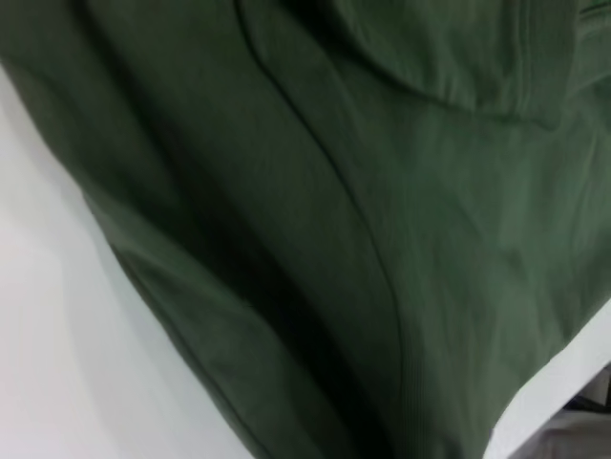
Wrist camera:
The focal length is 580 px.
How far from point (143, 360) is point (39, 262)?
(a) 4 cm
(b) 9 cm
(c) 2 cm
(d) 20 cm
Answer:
a
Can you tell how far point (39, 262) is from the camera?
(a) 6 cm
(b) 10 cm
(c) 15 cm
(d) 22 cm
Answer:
c
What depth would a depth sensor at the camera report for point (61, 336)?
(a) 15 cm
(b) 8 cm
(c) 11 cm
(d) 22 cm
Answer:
a
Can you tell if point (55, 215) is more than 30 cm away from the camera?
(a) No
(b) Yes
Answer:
a
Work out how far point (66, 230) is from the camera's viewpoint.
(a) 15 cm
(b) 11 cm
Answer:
a
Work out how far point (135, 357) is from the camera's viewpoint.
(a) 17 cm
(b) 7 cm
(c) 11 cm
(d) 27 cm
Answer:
a
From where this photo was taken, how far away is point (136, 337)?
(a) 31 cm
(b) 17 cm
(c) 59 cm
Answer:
b
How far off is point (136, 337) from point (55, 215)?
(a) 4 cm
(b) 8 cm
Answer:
a
